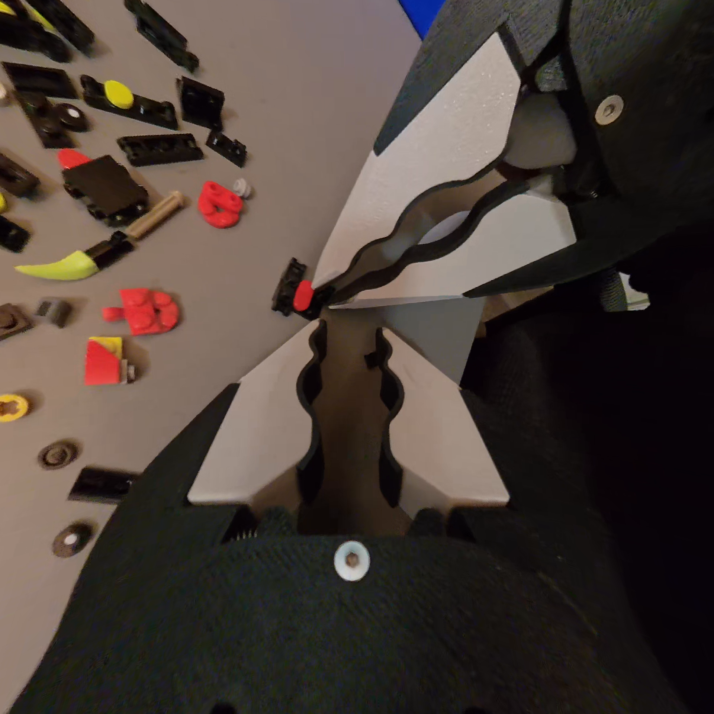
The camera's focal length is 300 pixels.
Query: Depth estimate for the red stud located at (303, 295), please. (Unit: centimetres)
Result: around 14.3 centimetres
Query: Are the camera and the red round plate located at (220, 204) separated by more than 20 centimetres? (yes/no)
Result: no
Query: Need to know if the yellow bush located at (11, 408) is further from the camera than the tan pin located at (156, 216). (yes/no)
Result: no
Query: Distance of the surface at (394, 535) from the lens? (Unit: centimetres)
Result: around 16.6 centimetres
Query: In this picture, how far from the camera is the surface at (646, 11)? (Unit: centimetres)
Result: around 6.6 centimetres
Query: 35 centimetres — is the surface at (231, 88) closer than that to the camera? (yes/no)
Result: yes
